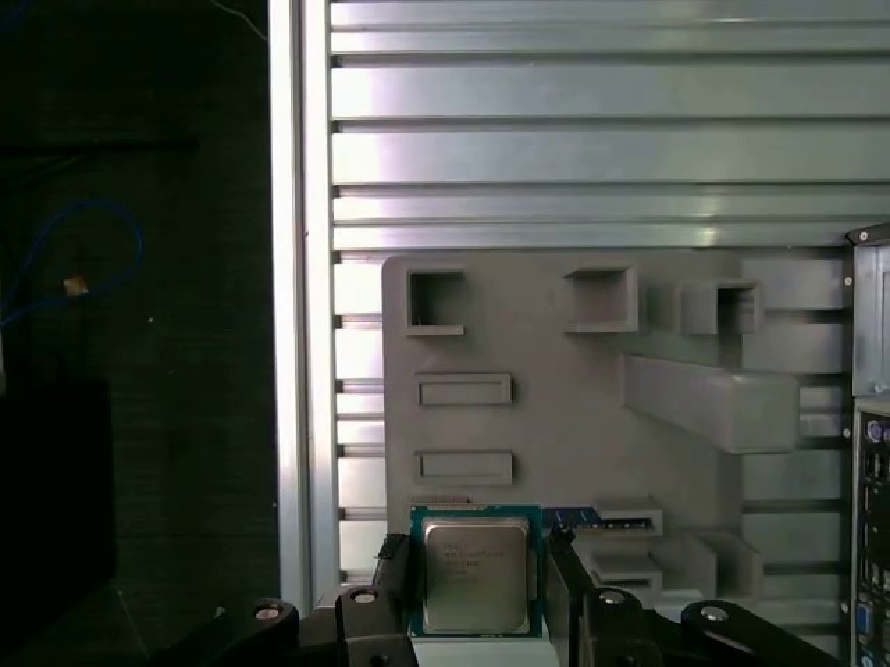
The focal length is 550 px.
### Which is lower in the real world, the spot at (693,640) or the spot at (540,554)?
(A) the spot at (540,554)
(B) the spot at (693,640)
A

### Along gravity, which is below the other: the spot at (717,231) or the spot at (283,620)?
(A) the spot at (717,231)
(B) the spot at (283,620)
A

